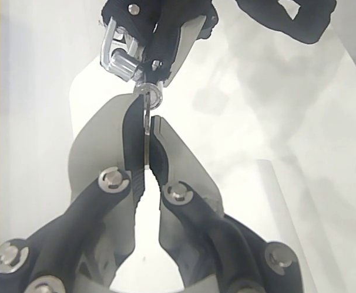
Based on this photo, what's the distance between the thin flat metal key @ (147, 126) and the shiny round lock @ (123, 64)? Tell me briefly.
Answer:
Just about 6.6 cm.
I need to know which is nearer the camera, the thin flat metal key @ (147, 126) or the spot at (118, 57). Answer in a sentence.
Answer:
The thin flat metal key @ (147, 126) is closer to the camera.
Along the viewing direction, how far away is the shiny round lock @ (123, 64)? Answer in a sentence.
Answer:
Its depth is about 17.2 cm.
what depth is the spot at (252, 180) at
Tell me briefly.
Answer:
About 35.9 cm from the camera.
